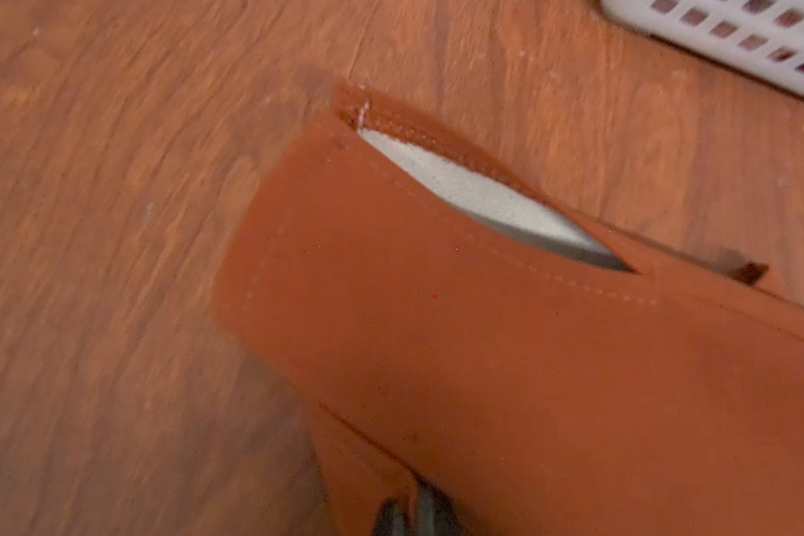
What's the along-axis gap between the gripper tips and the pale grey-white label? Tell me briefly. Estimated 6.6 cm.
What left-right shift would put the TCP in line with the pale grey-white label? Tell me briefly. About 1.7 cm to the right, I think.
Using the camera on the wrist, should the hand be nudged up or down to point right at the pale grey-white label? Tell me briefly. Looks like up.
